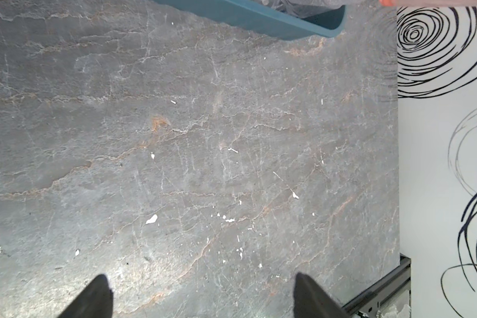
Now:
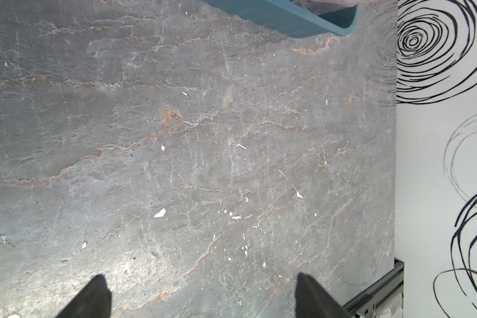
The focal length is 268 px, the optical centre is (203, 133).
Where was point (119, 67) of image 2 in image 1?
[107, 80]
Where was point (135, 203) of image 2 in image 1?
[127, 210]
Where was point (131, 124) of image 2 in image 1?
[120, 134]
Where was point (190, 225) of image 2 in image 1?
[183, 229]
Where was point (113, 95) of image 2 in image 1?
[101, 108]
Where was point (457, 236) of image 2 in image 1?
[463, 231]
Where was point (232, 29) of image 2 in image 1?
[220, 35]
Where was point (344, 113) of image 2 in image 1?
[341, 111]
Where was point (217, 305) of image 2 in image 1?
[212, 307]
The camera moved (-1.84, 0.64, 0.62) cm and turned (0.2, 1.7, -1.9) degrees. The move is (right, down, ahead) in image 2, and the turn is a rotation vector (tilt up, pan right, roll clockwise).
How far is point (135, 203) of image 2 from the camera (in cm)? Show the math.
Match in image 1: (127, 210)
Lens distortion: small
Corrected for the turn = (127, 210) rotated by (-0.2, -1.7, 1.9) degrees = (116, 209)
Parallax in x = 116 - 135 = -19 px
Pixels from centre = 116 - 203 = -87 px
Depth = (focal length * move right - pixels from centre * move ahead) / parallax = (268 * (-1.84) - (-87) * 0.62) / (-19) = (-493.12 - (-53.94)) / (-19) = -439.18 / (-19) = 23.1 cm
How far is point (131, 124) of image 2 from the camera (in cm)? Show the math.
Match in image 1: (120, 134)
Lens distortion: small
Corrected for the turn = (120, 134) rotated by (-0.2, -1.7, 1.9) degrees = (111, 132)
Parallax in x = 111 - 131 = -20 px
Pixels from centre = 111 - 203 = -92 px
Depth = (focal length * move right - pixels from centre * move ahead) / parallax = (268 * (-1.84) - (-92) * 0.62) / (-20) = (-493.12 - (-57.04)) / (-20) = -436.08 / (-20) = 21.8 cm
